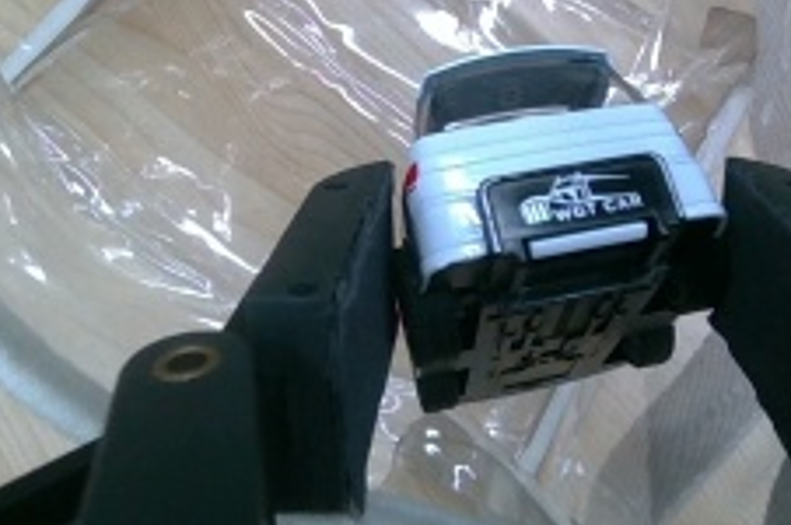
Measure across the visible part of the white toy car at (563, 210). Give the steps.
Actual size ≈ 3.7 cm
Edges: (408, 243), (706, 181)
Apparent size = √((706 − 408)² + (243 − 181)²) = 304 px
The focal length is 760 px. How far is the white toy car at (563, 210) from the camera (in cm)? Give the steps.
Distance = focal length × actual size ÷ apparent size = 760 × 3.7 ÷ 304 = 9.2 cm
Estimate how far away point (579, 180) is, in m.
0.09
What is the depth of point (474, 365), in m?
0.10
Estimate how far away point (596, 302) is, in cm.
9.3
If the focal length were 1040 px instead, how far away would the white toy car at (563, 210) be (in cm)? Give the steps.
Distance = focal length × actual size ÷ apparent size = 1040 × 3.7 ÷ 304 = 12.7 cm
